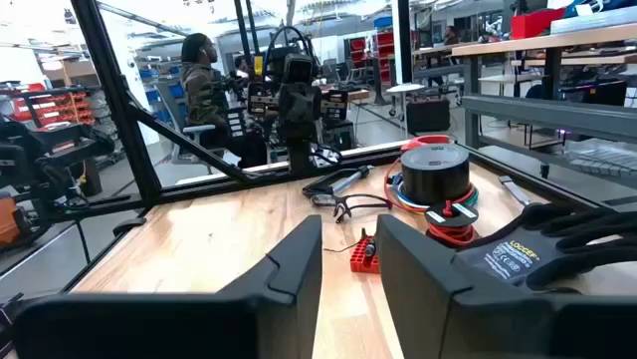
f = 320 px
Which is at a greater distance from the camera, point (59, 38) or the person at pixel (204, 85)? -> point (59, 38)
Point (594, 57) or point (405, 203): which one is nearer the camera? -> point (405, 203)
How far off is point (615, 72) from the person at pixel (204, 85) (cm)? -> around 305 centimeters
